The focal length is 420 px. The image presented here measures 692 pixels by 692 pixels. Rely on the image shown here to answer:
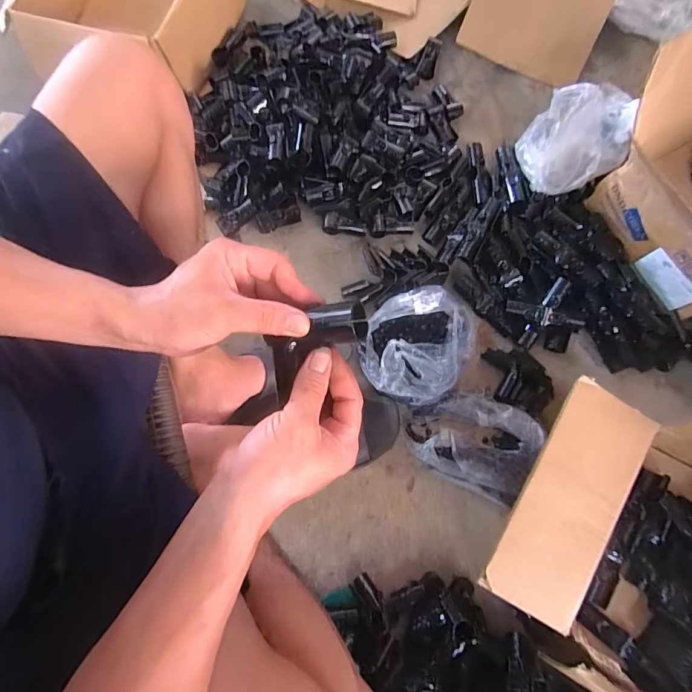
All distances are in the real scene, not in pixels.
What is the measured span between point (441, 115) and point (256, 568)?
838mm

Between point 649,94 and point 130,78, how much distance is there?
2.379 feet

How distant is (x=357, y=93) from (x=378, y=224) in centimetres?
26.8

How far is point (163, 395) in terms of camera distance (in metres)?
0.524

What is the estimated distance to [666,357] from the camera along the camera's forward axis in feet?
2.435

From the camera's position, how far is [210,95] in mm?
832

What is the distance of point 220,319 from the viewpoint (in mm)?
309

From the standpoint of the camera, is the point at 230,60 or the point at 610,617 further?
the point at 230,60

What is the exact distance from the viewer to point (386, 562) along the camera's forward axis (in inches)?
25.79

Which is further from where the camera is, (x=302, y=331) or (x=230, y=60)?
(x=230, y=60)

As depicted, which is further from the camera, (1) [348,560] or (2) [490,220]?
(2) [490,220]

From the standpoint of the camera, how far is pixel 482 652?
1.911ft

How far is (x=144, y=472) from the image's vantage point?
0.431 metres

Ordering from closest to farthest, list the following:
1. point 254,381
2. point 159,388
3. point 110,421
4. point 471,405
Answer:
point 110,421 < point 159,388 < point 254,381 < point 471,405

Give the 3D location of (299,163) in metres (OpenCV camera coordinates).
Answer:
(-0.083, -0.326, 0.760)

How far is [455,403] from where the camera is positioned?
0.706m

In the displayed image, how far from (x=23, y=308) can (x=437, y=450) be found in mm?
571

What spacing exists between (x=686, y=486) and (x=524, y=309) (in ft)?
1.175

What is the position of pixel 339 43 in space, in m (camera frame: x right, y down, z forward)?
(-0.012, -0.578, 0.811)

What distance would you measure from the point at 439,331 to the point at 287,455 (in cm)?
48.8

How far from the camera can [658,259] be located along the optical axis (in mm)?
701

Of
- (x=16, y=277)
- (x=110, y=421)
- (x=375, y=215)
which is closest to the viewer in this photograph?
(x=16, y=277)

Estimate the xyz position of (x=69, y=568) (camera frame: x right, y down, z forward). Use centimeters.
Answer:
(-22.6, 18.1, 34.6)
